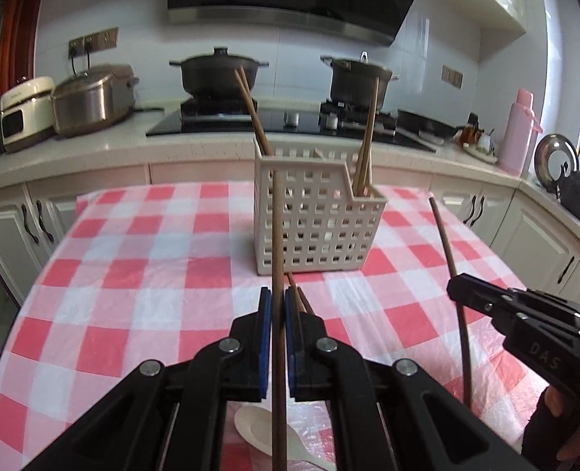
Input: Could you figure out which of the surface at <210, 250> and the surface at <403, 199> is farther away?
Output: the surface at <403, 199>
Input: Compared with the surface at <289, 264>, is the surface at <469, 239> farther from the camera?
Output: yep
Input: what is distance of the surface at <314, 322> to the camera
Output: 96 mm
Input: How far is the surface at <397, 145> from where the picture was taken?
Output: 623 mm
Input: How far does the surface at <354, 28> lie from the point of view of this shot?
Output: 749 mm
